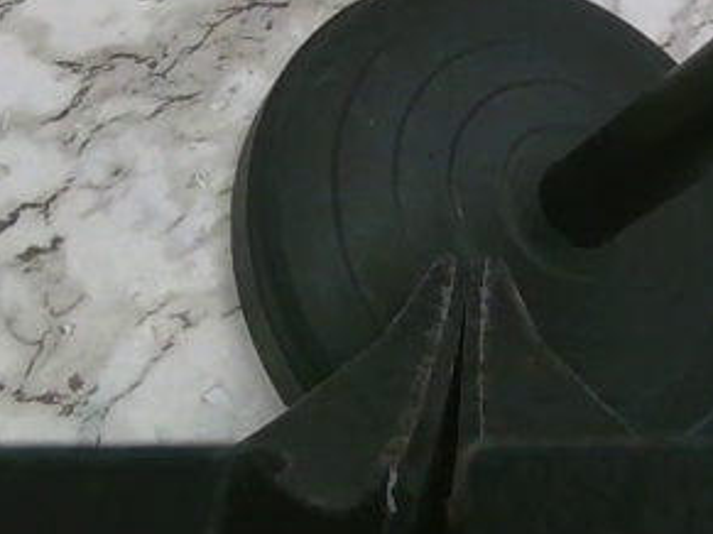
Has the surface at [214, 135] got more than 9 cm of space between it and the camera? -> yes
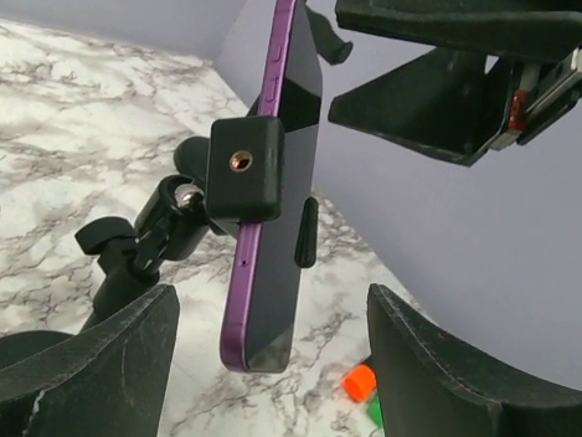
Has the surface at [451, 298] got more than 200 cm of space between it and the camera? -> no
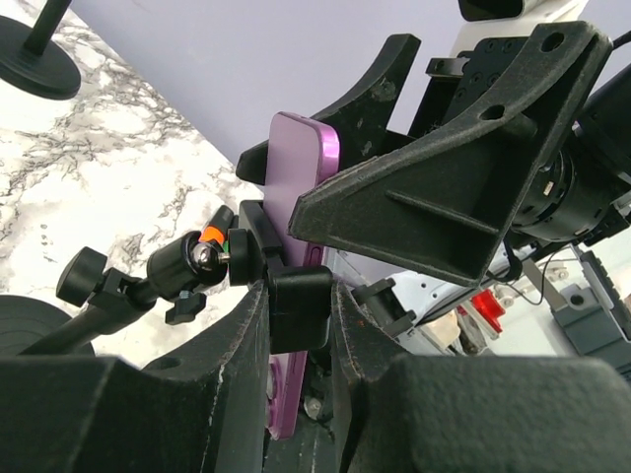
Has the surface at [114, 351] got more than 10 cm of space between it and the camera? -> yes
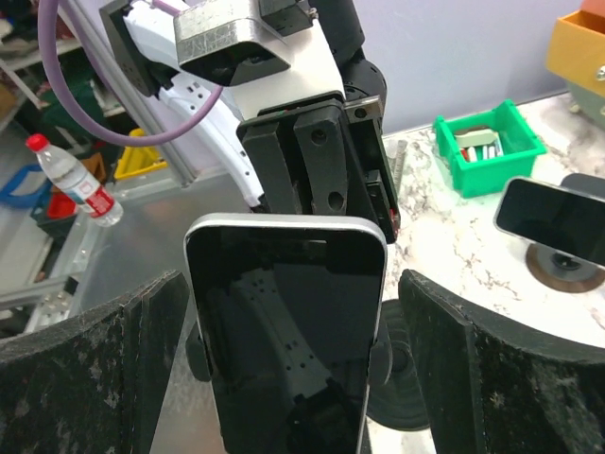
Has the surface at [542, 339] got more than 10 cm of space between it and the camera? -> no
